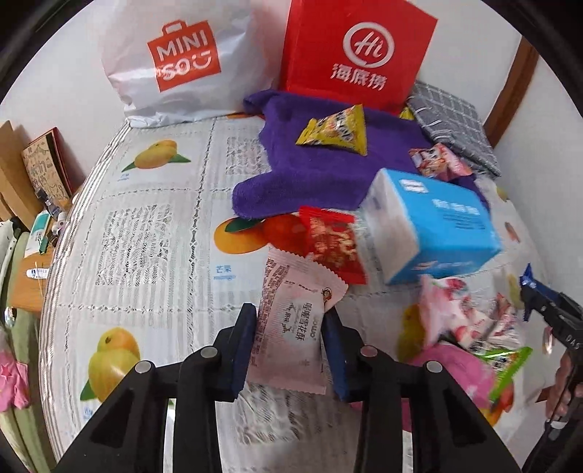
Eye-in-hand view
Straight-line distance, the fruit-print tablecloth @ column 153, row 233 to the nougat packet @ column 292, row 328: 147 mm.
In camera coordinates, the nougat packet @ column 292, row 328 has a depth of 106 mm.
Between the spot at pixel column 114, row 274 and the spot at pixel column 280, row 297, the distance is 148 mm.
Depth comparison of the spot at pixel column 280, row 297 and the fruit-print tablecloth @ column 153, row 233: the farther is the fruit-print tablecloth @ column 153, row 233.
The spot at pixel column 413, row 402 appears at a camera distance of 60 mm.
